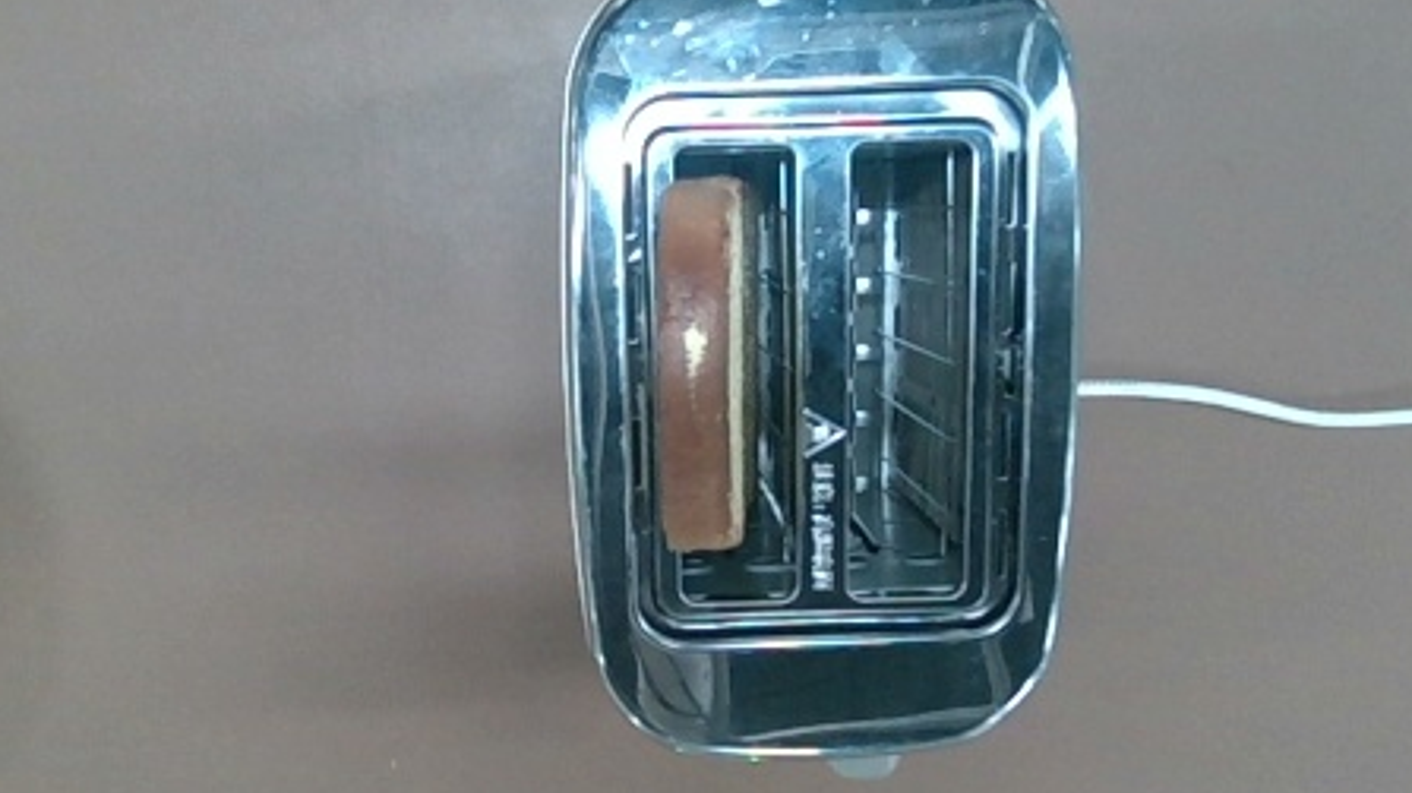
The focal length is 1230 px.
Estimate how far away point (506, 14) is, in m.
0.53
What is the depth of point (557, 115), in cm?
53.3
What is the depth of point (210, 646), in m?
0.58
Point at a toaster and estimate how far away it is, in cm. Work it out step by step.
Pixel: (826, 197)
Opposite edges: (565, 346), (1074, 355)
Apparent span = √((1074 − 565)² + (355 − 346)²) = 509 px
Real span ≈ 15.3 cm
Distance from the camera = focal length × real span / apparent span = 1230 × 15.3 / 509 = 37.0 cm
